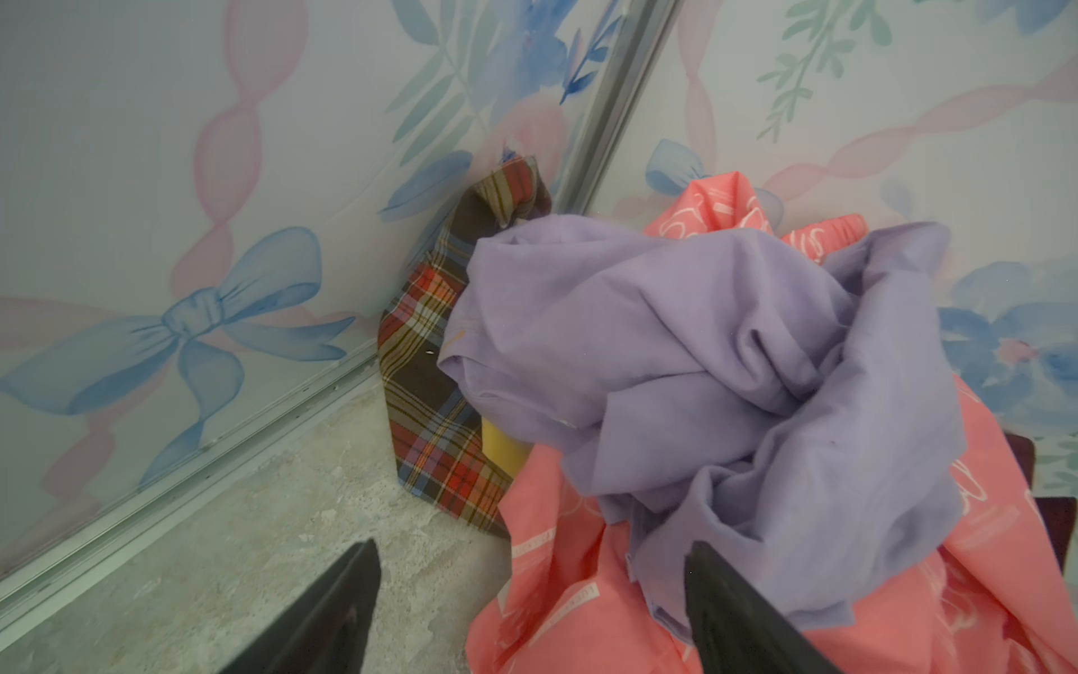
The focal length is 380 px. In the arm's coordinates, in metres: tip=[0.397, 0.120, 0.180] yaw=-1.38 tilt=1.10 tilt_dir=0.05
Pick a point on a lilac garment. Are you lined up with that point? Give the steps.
Lilac garment: at (671, 361)
Going straight down, the gripper lands at: (452, 605)
Error right in the image: about 0.093 m
Error up in the image: about 0.099 m
Image right, in the arm's axes = (cos(yaw), sin(yaw)) = (cos(-1.38), sin(-1.38)) = (0.190, -0.982)
Image up, in the arm's axes = (-sin(yaw), cos(yaw)) = (0.982, 0.190)
Move = error right * image right + error up * image up = 0.093 * (0.190, -0.982) + 0.099 * (0.982, 0.190) = (0.115, -0.073) m
New position = tip + move = (0.397, 0.120) + (0.115, -0.073) = (0.512, 0.047) m
Distance to move = sqrt(0.115^2 + (-0.073)^2) = 0.136 m
Lined up (within 0.02 m)? 0.136 >= 0.02, so no
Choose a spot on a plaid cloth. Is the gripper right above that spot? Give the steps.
Plaid cloth: at (432, 419)
Going straight down, the gripper lands at: (452, 605)
Error right in the image: about -0.028 m
Error up in the image: about 0.105 m
Image right, in the arm's axes = (cos(yaw), sin(yaw)) = (cos(-1.38), sin(-1.38)) = (0.190, -0.982)
Image up, in the arm's axes = (-sin(yaw), cos(yaw)) = (0.982, 0.190)
Move = error right * image right + error up * image up = -0.028 * (0.190, -0.982) + 0.105 * (0.982, 0.190) = (0.098, 0.047) m
New position = tip + move = (0.397, 0.120) + (0.098, 0.047) = (0.495, 0.167) m
Distance to move = sqrt(0.098^2 + 0.047^2) = 0.109 m
Lined up (within 0.02 m)? 0.109 >= 0.02, so no
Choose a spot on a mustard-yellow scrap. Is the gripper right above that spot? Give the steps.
Mustard-yellow scrap: at (502, 450)
Going straight down, the gripper lands at: (452, 605)
Error right in the image: about 0.022 m
Error up in the image: about 0.084 m
Image right, in the arm's axes = (cos(yaw), sin(yaw)) = (cos(-1.38), sin(-1.38)) = (0.190, -0.982)
Image up, in the arm's axes = (-sin(yaw), cos(yaw)) = (0.982, 0.190)
Move = error right * image right + error up * image up = 0.022 * (0.190, -0.982) + 0.084 * (0.982, 0.190) = (0.087, -0.006) m
New position = tip + move = (0.397, 0.120) + (0.087, -0.006) = (0.484, 0.114) m
Distance to move = sqrt(0.087^2 + (-0.006)^2) = 0.087 m
Lined up (within 0.02 m)? 0.087 >= 0.02, so no
